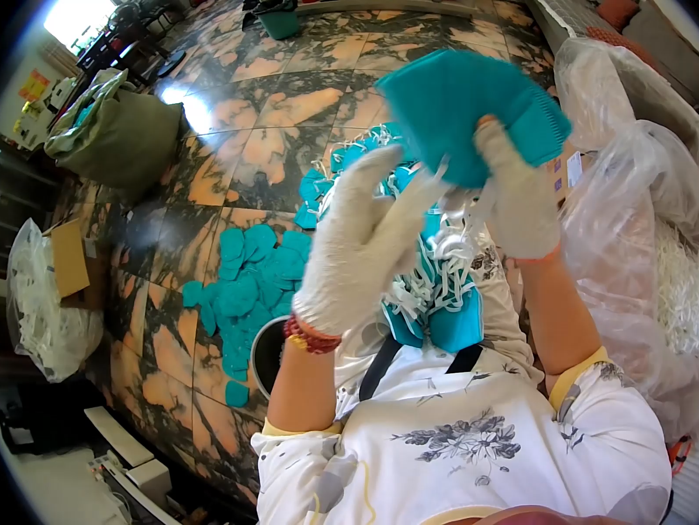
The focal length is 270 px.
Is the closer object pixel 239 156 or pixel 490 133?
pixel 490 133

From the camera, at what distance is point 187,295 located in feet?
3.21

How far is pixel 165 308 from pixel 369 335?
107.6cm

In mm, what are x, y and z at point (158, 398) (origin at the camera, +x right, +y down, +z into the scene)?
(-946, 634, 933)

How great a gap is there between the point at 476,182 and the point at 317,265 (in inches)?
5.82

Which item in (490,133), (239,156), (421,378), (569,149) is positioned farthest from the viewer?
(239,156)

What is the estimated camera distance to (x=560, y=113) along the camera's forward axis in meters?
0.13

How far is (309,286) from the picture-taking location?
21.3 centimetres

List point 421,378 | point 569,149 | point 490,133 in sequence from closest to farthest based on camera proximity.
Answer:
point 490,133, point 421,378, point 569,149

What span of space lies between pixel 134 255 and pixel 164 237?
280 mm

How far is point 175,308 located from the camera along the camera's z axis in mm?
1002

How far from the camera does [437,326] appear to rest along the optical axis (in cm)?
39.5

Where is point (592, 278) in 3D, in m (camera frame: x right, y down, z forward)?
(0.451, 0.024, 0.348)

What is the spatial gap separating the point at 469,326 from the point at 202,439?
47.29 inches

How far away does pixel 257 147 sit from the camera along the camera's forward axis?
1046 mm

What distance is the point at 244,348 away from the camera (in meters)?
0.87

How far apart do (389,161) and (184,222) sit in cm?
119.2

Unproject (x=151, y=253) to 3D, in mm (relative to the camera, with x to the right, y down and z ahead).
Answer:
(-1019, -62, 1104)

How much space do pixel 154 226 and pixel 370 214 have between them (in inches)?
53.70

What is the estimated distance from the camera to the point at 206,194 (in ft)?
3.48

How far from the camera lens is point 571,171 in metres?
0.59

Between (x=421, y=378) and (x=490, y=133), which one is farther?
(x=421, y=378)
